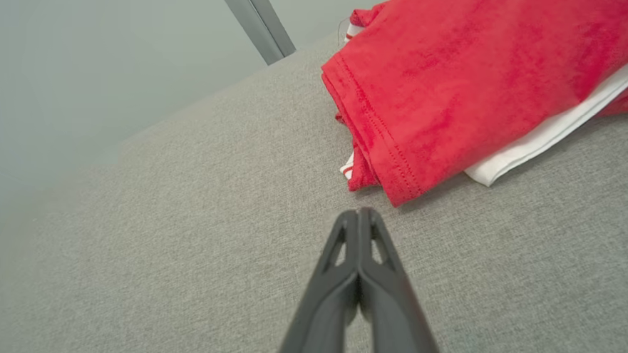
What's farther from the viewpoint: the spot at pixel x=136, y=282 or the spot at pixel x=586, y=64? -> spot at pixel x=136, y=282
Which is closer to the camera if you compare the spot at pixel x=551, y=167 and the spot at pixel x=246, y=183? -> spot at pixel x=551, y=167
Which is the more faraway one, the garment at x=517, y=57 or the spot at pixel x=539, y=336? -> garment at x=517, y=57
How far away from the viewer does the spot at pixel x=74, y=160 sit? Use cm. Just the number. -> 85.5
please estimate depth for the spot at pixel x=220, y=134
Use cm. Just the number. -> 34.4
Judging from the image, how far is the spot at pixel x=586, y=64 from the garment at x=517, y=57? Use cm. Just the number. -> 3.1
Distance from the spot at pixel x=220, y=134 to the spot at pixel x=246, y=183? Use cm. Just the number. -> 9.4
